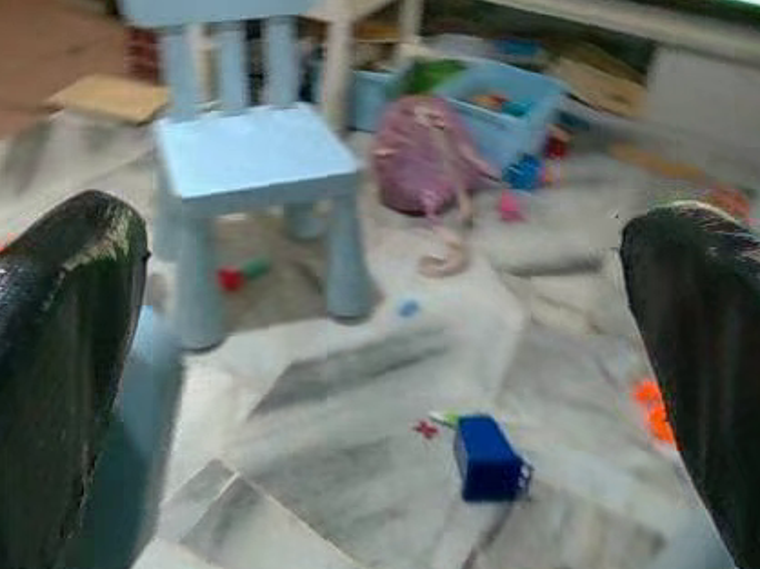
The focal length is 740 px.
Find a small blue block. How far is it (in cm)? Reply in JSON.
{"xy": [486, 457], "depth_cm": 100.7}
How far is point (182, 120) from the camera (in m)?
1.33
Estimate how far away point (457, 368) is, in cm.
124.3
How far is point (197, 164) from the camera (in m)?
1.19
